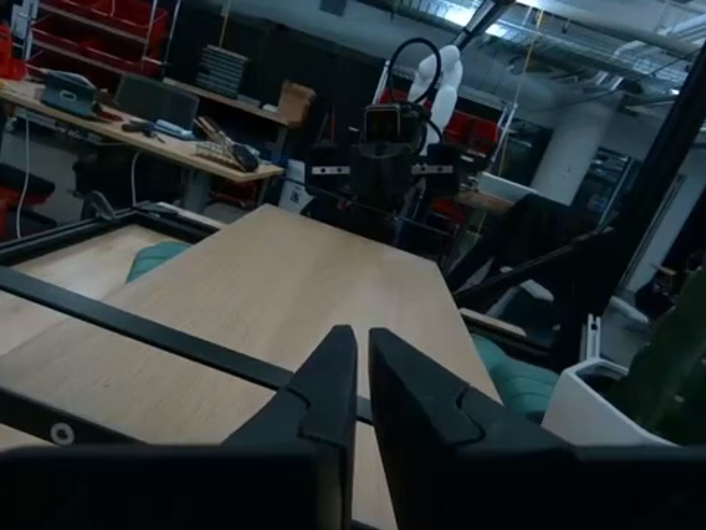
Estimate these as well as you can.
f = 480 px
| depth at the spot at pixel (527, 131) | 176.1 inches |
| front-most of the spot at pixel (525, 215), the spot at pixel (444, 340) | the spot at pixel (444, 340) |
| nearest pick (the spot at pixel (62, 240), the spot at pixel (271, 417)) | the spot at pixel (271, 417) |
